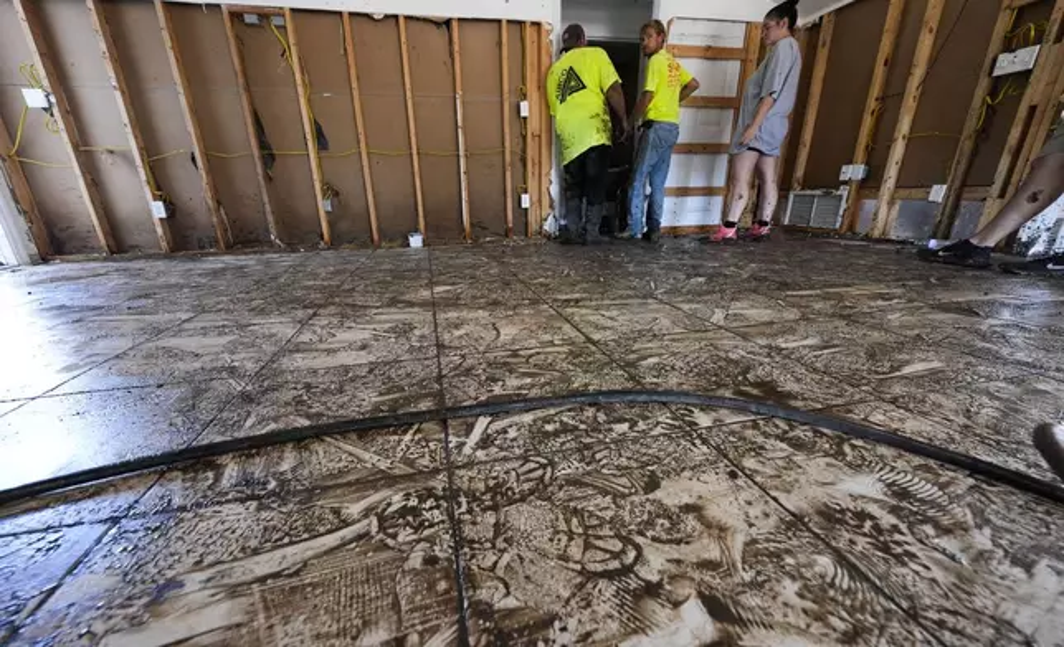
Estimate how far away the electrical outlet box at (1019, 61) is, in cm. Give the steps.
Edges: (992, 75), (1040, 46)
Actual size: about 38.8 cm
Apparent size = sqrt((1040 - 992)^2 + (75 - 46)^2) = 56 px
Focal length: about 410 px
Depth = focal length * actual size / apparent size = 410 * 38.8 / 56 = 284.1 cm
